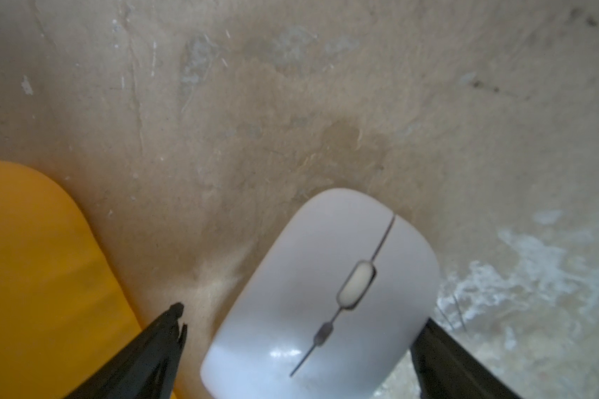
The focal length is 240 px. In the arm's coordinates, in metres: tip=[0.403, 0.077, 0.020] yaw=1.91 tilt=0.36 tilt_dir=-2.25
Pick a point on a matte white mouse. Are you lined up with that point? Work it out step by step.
Matte white mouse: at (370, 287)
Going straight down, the gripper lands at: (291, 323)
Offset right in the picture ≈ 0.027 m
Offset up in the picture ≈ 0.025 m
Picture right, in the arm's axes = (cos(yaw), sin(yaw)) = (cos(1.91), sin(1.91)) = (-0.333, 0.943)
Picture up, in the arm's axes = (-sin(yaw), cos(yaw)) = (-0.943, -0.333)
Move = offset right × picture right + offset up × picture up = 0.027 × (-0.333, 0.943) + 0.025 × (-0.943, -0.333) = (-0.033, 0.017) m
Goal = tip + move = (0.403, 0.077) + (-0.033, 0.017) = (0.370, 0.094) m
Distance to move = √((-0.033)² + 0.017²) = 0.037 m
Lined up (within 0.02 m)? 0.037 ≥ 0.02, so no
